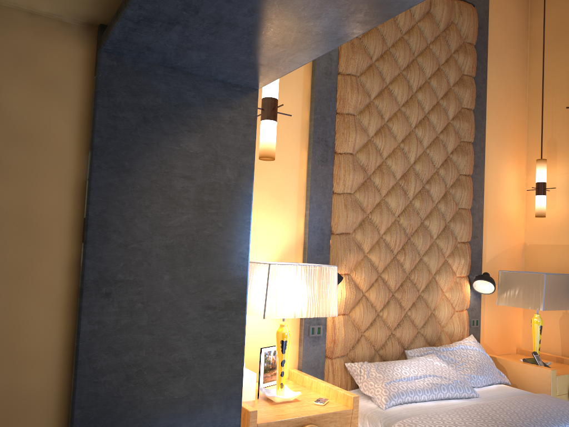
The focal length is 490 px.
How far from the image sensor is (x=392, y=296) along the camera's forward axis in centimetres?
381

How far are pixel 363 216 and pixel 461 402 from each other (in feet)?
4.75

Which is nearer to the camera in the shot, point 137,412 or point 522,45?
point 137,412

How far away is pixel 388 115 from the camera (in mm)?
3809

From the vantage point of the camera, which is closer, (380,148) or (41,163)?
(41,163)

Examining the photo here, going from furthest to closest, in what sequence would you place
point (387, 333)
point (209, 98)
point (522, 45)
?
point (522, 45)
point (387, 333)
point (209, 98)

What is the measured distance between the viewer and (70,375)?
5.09 ft

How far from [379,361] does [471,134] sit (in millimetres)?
2117

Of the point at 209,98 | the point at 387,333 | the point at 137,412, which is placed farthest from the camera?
the point at 387,333

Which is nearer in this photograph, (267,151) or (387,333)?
(267,151)

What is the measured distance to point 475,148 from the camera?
4395 millimetres

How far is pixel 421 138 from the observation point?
158 inches

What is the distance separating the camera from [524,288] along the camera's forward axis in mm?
4058

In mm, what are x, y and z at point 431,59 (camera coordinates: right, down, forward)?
(1209, -1349, 4052)

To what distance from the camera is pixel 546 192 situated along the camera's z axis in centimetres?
468

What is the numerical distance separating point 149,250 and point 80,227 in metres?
0.23

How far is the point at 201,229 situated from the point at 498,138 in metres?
3.81

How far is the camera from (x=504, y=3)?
187 inches

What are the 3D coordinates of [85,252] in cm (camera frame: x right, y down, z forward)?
(-63, 9, 155)

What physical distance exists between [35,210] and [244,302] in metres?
0.77

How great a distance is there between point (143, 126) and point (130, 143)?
75 millimetres

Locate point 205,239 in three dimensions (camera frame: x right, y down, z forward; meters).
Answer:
(-0.28, 0.06, 1.76)

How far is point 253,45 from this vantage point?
1.48m
